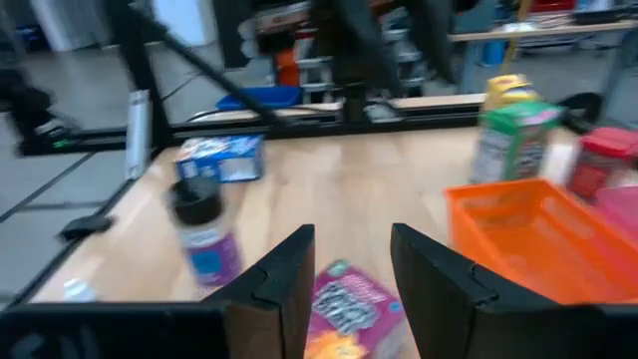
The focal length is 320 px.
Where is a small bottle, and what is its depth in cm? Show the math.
Position in the image: (195, 200)
Endpoints: (180, 239), (232, 222)
Apparent size = √((232 − 180)² + (239 − 222)²) = 55 px
Actual size ≈ 4.3 cm
Distance from the camera = focal length × actual size / apparent size = 320 × 4.3 / 55 = 25.0 cm
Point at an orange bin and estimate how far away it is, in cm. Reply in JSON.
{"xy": [528, 232], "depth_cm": 34.3}
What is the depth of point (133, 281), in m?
0.324
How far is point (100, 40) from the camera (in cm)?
466.6
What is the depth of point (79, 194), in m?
1.984
